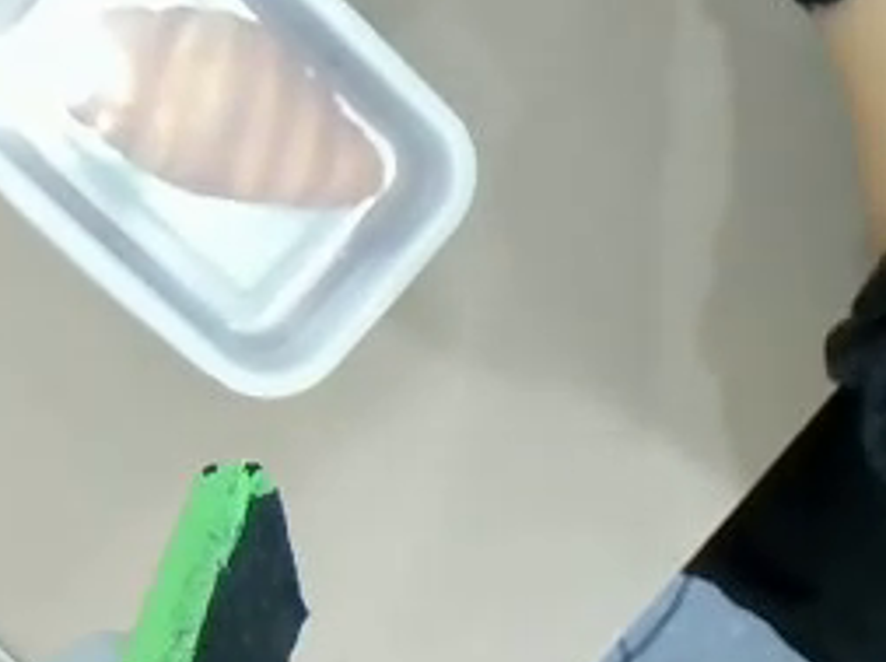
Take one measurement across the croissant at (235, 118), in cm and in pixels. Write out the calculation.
True size ≈ 6.6 cm
Edges: (212, 194), (265, 27)
Size in the image = √((265 − 212)² + (194 − 27)²) = 175 px
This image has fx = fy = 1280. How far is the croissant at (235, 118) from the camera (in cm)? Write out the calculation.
Distance = focal length × true size ÷ size in the image = 1280 × 6.6 ÷ 175 = 48.3 cm
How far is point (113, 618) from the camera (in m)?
0.48
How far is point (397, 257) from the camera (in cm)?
47.9
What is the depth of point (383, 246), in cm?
49.5
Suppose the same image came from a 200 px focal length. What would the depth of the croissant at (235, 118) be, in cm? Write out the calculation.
Distance = focal length × true size ÷ size in the image = 200 × 6.6 ÷ 175 = 7.5 cm
